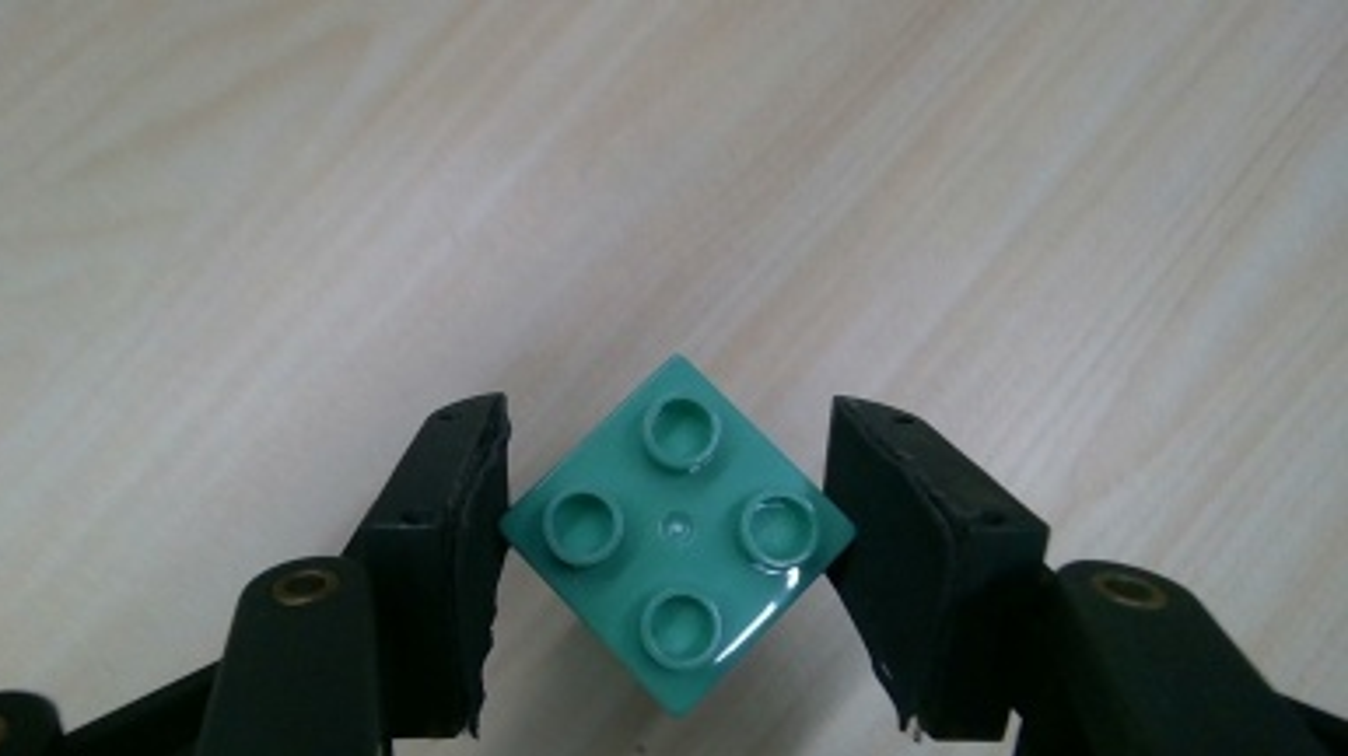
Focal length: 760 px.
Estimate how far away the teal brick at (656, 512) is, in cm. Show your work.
True span: about 3.0 cm
Edges: (585, 441), (768, 624)
Span in the image = sqrt((768 - 585)^2 + (624 - 441)^2) = 259 px
Distance = focal length * true span / span in the image = 760 * 3.0 / 259 = 8.8 cm
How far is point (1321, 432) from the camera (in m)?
0.14
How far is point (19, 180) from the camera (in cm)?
15.5
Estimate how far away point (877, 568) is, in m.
0.09
